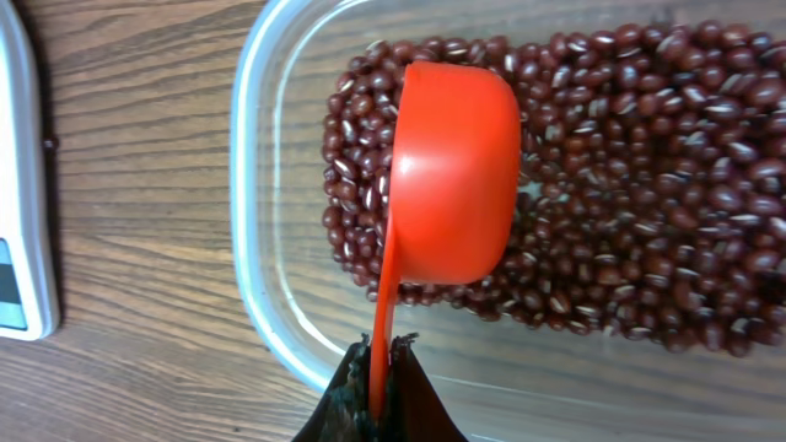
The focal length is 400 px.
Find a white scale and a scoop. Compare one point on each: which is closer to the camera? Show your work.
White scale: pixel (28, 298), depth: about 22.0 cm
Scoop: pixel (455, 170), depth: about 8.8 cm
Comparison: 8.8 < 22.0
Closer to the camera: scoop
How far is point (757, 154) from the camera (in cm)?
10.3
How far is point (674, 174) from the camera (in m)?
0.112
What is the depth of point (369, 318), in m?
0.178
